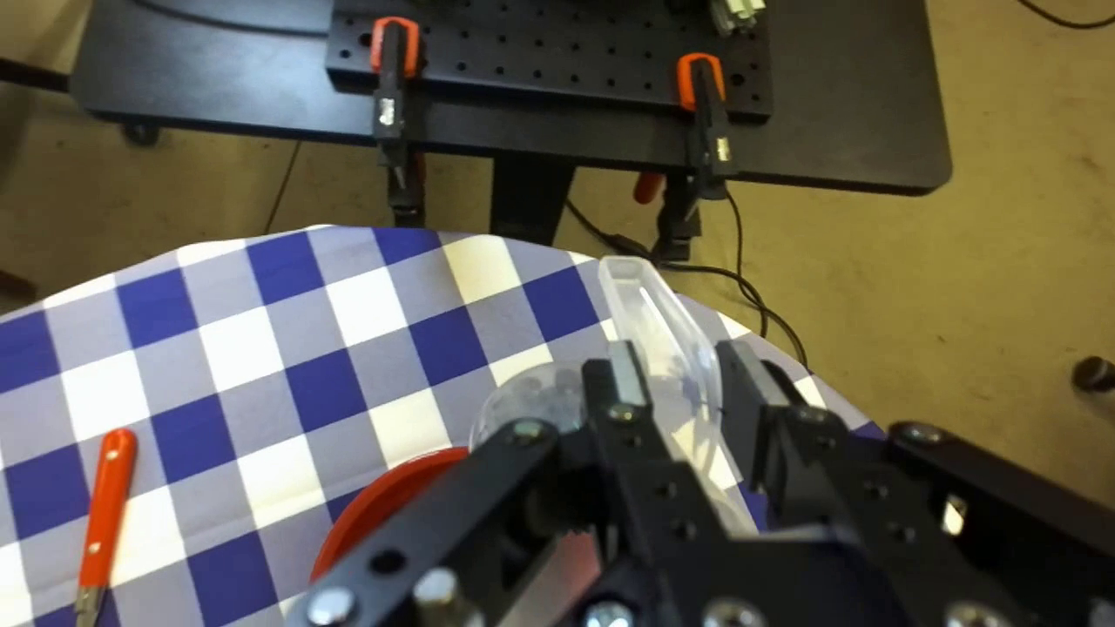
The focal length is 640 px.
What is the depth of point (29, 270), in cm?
116.1
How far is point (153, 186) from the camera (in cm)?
122.8
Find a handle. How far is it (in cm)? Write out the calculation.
Pixel: (118, 445)
Edges: (94, 586), (122, 428)
Apparent size = sqrt((122 - 94)**2 + (586 - 428)**2) = 160 px
Physical size ~ 8.8 cm
Distance = focal length * physical size / apparent size = 640 * 8.8 / 160 = 35.2 cm
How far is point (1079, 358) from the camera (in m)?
1.365
